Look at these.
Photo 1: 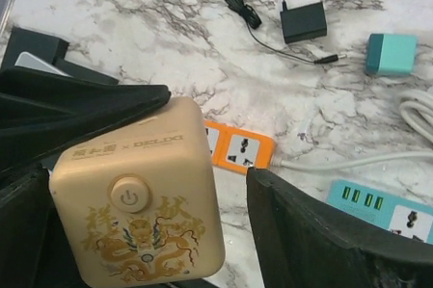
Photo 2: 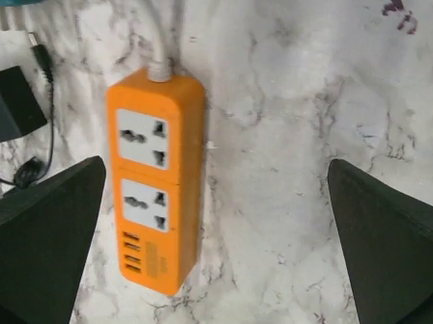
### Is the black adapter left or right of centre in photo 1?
Right

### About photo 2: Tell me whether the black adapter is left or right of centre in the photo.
Left

